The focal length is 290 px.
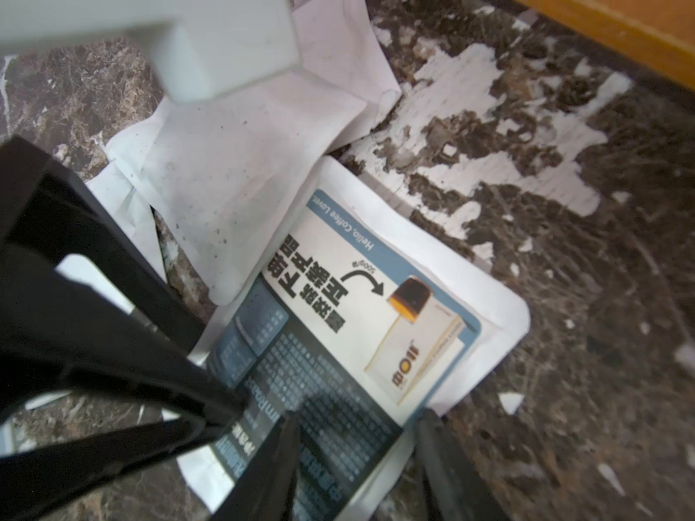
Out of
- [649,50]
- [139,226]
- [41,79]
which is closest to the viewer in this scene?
[649,50]

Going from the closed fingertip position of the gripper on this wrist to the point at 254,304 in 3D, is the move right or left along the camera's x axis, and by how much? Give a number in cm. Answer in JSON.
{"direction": "left", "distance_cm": 4.3}

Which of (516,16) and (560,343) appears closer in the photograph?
(560,343)

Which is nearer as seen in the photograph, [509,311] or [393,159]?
[509,311]

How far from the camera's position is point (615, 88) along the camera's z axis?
0.105m

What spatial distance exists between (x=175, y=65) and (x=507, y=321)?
0.115 metres

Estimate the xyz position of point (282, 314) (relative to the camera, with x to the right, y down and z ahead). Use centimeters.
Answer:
(-2.6, 2.1, 12.1)

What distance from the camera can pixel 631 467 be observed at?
0.079 m

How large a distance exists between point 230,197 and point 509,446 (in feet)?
0.465

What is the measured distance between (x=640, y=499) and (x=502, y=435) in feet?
0.116

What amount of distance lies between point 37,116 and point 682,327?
40.0 cm

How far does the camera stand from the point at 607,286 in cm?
9.1

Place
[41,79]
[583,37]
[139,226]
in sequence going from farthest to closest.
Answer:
[41,79] → [139,226] → [583,37]

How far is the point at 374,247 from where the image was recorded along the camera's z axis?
11.7 cm

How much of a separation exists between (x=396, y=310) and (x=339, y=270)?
0.028m

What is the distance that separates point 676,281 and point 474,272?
0.189ft

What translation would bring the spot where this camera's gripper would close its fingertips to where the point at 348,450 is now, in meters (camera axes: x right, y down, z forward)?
(-0.003, 0.011, 0.007)

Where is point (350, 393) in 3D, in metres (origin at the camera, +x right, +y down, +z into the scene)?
(0.001, 0.045, 0.106)

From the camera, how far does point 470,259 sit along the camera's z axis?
0.350 feet

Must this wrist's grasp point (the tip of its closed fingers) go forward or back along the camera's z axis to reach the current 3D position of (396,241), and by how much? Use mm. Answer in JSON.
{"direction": "forward", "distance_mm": 21}

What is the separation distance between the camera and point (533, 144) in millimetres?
110

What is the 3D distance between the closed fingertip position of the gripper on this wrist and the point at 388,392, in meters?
0.015

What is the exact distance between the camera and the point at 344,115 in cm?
12.6

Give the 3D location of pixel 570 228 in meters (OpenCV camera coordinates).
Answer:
(0.077, -0.010, 0.099)

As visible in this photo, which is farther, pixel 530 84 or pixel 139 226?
pixel 139 226

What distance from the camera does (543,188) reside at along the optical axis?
0.105 m

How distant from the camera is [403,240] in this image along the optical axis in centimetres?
11.5
